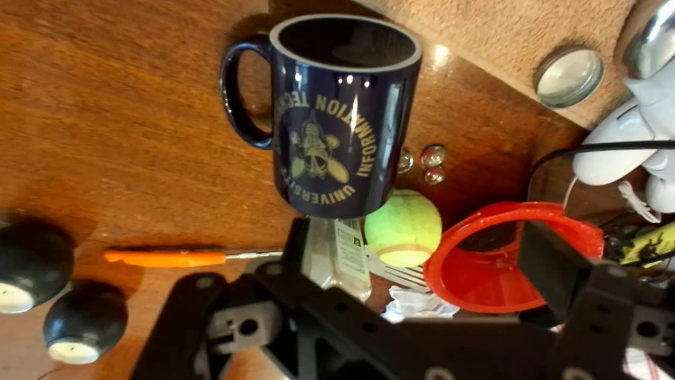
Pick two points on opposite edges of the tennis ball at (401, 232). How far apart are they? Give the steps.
True size ≈ 6.1 cm
Edge pixels: (378, 257), (430, 201)
Size in pixels = √((430 − 378)² + (257 − 201)²) = 76 px
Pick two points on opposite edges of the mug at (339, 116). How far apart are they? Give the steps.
True size ≈ 11.9 cm
Edge pixels: (221, 93), (406, 130)
Size in pixels = √((406 − 221)² + (130 − 93)²) = 189 px
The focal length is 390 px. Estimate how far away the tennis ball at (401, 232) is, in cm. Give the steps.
Distance from the camera = focal length × true size ÷ size in pixels = 390 × 6.1 ÷ 76 = 31.3 cm
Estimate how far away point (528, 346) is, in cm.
8.7
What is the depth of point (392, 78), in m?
0.182
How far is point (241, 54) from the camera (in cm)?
23.9
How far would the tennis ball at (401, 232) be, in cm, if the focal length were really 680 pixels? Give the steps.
Distance from the camera = focal length × true size ÷ size in pixels = 680 × 6.1 ÷ 76 = 54.6 cm
